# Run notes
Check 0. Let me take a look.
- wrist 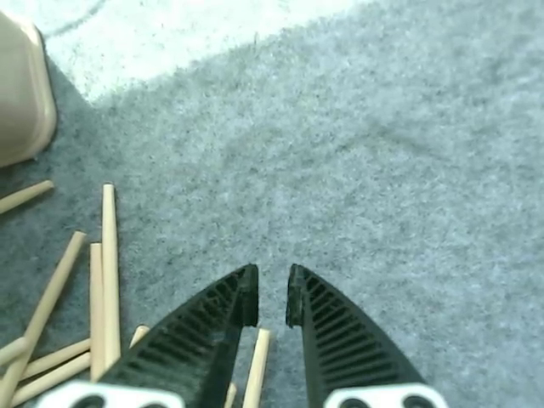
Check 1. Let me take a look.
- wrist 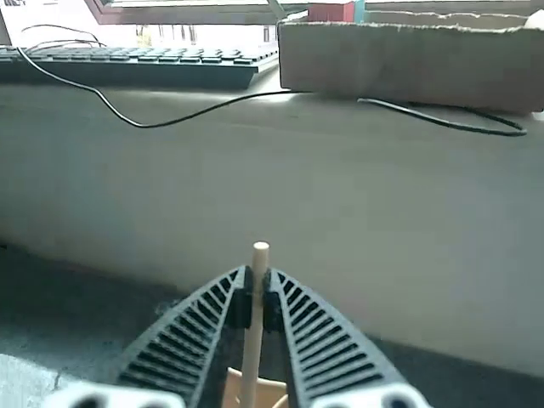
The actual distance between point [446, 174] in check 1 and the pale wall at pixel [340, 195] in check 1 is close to 9.1 cm.
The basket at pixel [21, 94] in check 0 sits 16.0 cm from the camera.
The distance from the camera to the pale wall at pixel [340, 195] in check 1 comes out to 35.0 cm.
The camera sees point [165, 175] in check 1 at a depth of 40.9 cm.
